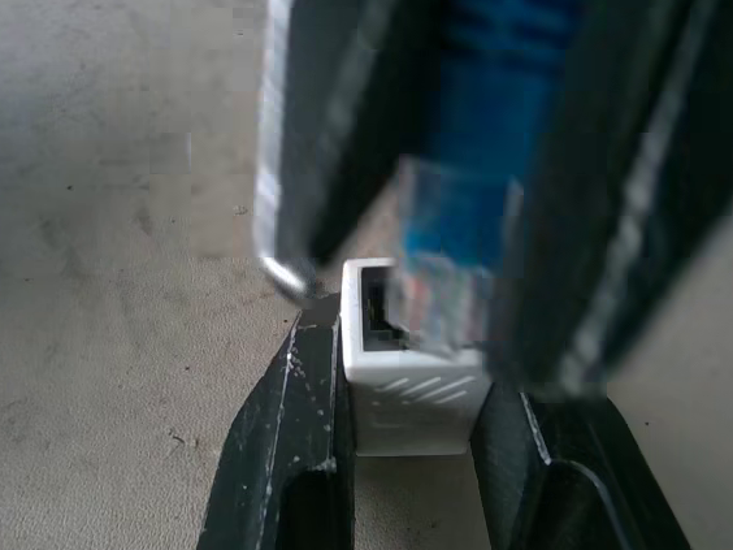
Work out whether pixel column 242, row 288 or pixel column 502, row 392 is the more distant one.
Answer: The farther one is pixel column 242, row 288.
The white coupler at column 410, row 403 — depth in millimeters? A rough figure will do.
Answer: Roughly 72mm.
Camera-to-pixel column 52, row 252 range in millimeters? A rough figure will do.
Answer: About 105mm from the camera.
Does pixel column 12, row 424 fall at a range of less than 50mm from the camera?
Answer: no
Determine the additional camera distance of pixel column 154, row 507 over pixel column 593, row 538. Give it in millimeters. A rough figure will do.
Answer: 23mm behind.
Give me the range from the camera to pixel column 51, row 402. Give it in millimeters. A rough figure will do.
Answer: Maybe 87mm.
